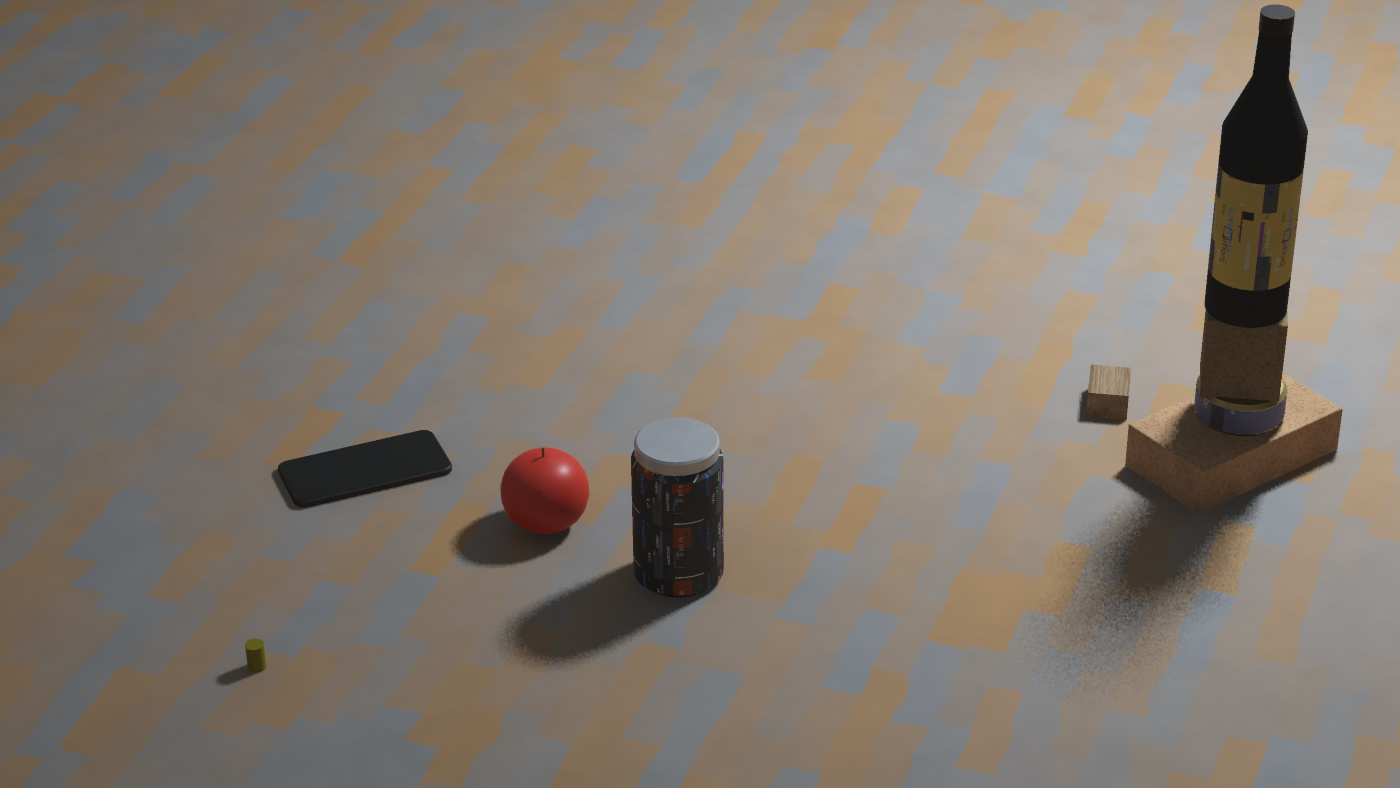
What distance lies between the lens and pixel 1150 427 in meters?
2.767

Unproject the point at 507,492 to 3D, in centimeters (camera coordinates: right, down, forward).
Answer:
(-17.6, 9.0, 268.1)

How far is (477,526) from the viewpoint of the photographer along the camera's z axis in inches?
107.22

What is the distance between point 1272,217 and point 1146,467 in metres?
0.285

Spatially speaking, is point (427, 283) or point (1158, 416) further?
point (427, 283)

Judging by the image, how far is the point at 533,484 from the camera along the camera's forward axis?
2666mm

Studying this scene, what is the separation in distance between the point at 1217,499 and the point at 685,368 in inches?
21.94

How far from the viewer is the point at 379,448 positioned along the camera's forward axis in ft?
9.250

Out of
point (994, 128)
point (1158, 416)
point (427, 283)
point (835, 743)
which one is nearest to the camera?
point (835, 743)

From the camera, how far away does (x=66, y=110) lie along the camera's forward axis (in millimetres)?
3439

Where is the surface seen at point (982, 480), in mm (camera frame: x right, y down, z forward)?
(268, 82, 2780)

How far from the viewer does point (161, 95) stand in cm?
347.0

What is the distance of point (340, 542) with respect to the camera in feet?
8.870

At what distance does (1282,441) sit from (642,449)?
630 millimetres

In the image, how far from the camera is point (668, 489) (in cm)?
255.8

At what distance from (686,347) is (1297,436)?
0.625m

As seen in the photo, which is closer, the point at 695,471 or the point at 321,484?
the point at 695,471
